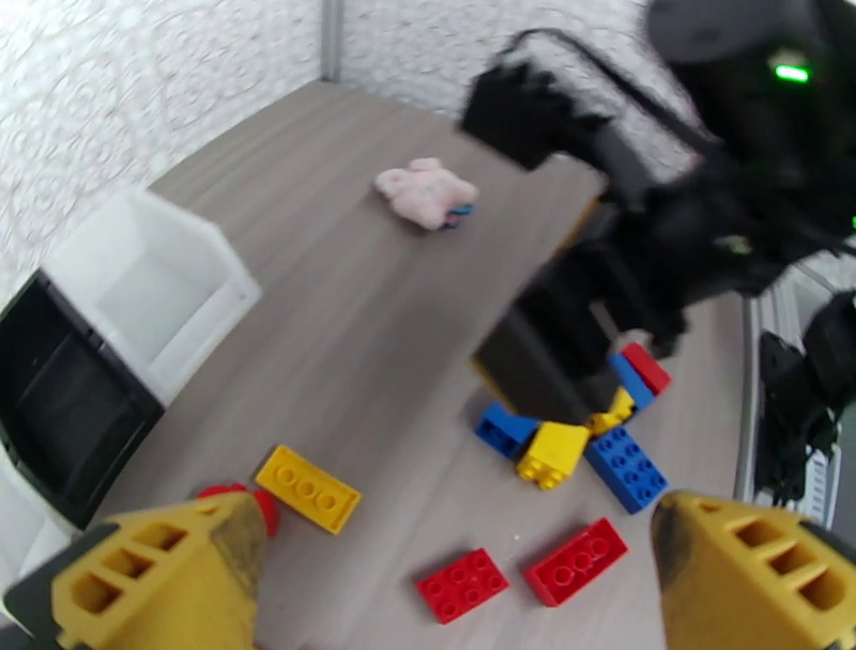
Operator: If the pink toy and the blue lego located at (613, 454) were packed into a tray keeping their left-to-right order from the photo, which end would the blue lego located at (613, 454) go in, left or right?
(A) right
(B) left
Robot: A
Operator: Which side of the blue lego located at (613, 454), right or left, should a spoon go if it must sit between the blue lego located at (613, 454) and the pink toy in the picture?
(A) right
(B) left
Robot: B
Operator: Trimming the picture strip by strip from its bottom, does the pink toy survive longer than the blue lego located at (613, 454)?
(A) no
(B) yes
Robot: B
